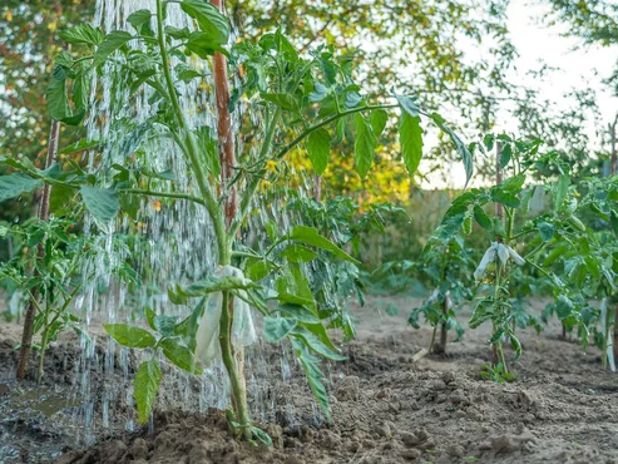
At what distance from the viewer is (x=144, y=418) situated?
236cm

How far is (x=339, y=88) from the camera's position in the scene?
250cm

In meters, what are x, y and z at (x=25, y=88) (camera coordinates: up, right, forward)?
(1.46, -2.88, 7.85)

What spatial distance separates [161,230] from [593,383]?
106 inches

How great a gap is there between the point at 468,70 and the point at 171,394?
17.8 feet

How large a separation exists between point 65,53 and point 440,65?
5764mm

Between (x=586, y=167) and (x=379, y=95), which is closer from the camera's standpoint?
(x=379, y=95)

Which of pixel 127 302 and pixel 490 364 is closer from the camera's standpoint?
pixel 490 364

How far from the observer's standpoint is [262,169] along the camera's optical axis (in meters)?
2.48

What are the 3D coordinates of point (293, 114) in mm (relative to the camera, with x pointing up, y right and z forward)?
(394, -51, 2599)

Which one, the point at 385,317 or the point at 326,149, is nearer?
the point at 326,149

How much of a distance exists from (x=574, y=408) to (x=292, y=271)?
1.56 m

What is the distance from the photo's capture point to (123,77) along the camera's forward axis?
8.40ft

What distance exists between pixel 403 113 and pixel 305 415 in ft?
4.32

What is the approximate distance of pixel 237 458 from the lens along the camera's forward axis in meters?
2.34

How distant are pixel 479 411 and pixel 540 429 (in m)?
0.25

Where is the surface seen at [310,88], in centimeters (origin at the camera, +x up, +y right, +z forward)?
(47, 0, 251)

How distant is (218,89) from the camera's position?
2847mm

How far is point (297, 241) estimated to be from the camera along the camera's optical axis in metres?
2.46

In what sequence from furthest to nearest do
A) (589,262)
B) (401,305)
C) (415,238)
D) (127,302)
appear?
(415,238)
(401,305)
(127,302)
(589,262)

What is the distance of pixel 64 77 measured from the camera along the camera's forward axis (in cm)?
246

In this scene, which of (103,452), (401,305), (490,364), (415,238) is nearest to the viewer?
(103,452)

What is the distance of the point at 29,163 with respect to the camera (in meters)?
2.13
